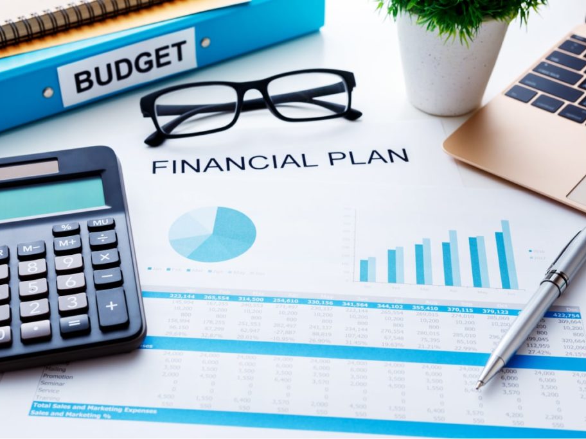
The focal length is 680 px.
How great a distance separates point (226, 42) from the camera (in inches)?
28.1

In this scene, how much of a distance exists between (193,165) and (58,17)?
19cm

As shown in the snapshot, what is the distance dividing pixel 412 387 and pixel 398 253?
0.40ft

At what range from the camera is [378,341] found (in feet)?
1.57

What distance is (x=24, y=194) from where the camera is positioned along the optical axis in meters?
0.54

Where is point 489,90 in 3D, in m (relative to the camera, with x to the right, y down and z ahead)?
(0.20, -0.13, 0.70)

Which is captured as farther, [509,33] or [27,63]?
[509,33]

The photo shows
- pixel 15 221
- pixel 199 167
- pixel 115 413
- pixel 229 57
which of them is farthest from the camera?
pixel 229 57

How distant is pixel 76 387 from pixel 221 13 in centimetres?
40

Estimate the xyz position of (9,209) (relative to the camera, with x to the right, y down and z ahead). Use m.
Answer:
(-0.22, -0.01, 0.53)

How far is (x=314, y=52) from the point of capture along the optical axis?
750 millimetres

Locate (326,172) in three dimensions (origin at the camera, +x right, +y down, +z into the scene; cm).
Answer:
(3, -4, 61)

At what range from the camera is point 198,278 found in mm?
517

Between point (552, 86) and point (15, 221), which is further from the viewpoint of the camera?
point (552, 86)

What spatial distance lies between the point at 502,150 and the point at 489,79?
0.10 meters

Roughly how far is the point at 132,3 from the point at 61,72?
0.10 meters

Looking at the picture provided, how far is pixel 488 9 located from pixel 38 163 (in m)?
0.40

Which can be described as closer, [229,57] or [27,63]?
[27,63]

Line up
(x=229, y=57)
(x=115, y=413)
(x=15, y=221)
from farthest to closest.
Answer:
1. (x=229, y=57)
2. (x=15, y=221)
3. (x=115, y=413)

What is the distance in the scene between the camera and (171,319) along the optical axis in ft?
1.61

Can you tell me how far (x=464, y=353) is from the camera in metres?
0.47

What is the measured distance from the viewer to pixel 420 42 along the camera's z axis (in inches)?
24.3

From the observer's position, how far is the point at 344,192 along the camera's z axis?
0.59m
